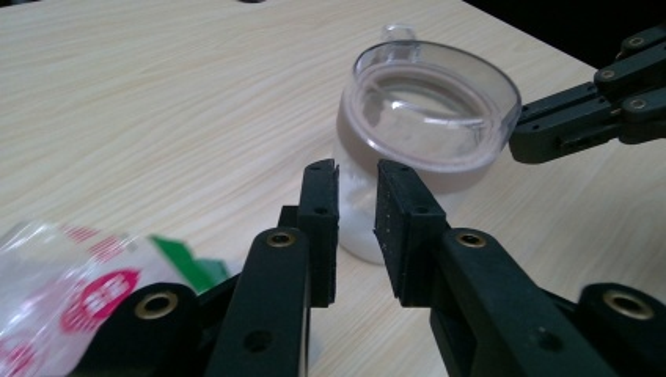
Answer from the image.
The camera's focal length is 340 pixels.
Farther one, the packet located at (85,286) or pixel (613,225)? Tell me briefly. Looking at the packet located at (85,286) and pixel (613,225), the one further back is pixel (613,225).
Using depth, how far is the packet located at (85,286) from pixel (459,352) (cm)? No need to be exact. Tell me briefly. Straight-line distance, the packet located at (85,286) to pixel (459,352): 14cm.
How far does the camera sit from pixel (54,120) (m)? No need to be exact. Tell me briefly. The distance from the camera to pixel (54,120) is 0.25m.
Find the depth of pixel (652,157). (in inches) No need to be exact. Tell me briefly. Along the camera's viewing axis, pixel (652,157) is 12in out.
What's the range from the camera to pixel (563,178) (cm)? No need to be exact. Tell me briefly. Pixel (563,178) lies at roughly 28cm from the camera.
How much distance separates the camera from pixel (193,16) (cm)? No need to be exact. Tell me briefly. Pixel (193,16) is at a depth of 37cm.
